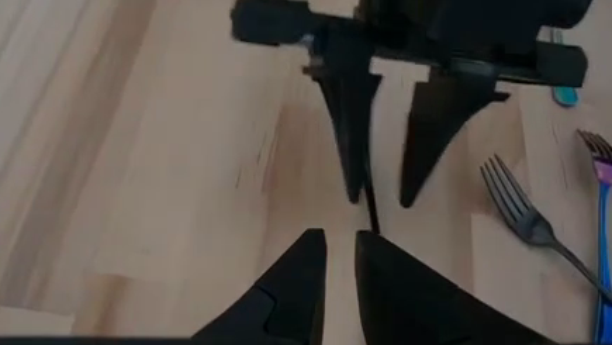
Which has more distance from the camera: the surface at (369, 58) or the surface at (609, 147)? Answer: surface at (609, 147)
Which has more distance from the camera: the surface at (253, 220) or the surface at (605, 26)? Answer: surface at (605, 26)
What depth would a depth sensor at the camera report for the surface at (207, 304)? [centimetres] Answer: 26.3
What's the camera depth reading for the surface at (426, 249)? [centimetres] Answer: 29.7
